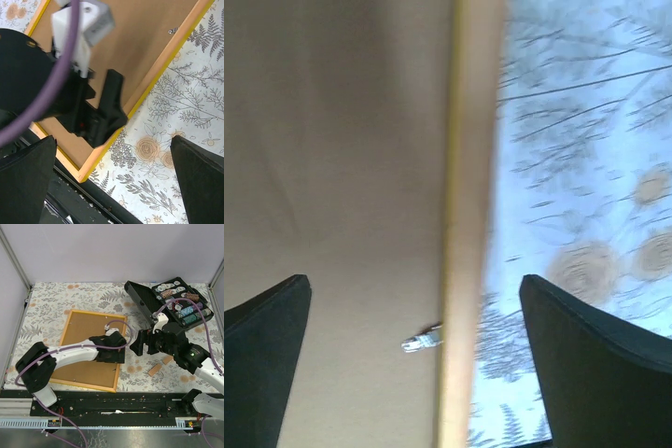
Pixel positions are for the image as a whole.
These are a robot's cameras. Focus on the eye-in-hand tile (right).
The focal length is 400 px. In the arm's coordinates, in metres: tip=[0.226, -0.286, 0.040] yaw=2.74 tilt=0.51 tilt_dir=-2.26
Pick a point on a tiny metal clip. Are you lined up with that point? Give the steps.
Tiny metal clip: at (422, 344)
Where the gripper would land: (407, 246)
Offset right in the image ≈ 0.007 m
Offset up in the image ≈ -0.054 m
Image right, in the arm's axes = (cos(yaw), sin(yaw)) = (cos(2.74), sin(2.74)) = (-0.920, 0.391)
Image up, in the arm's axes = (-sin(yaw), cos(yaw)) = (-0.391, -0.920)
Move = offset right × image right + offset up × image up = 0.007 × (-0.920, 0.391) + (-0.054) × (-0.391, -0.920) = (0.015, 0.052) m
New position = tip + move = (0.226, -0.286) + (0.015, 0.052) = (0.241, -0.234) m
Distance to move = √(0.015² + 0.052²) = 0.054 m
Lined up (within 0.02 m)? 0.054 ≥ 0.02, so no
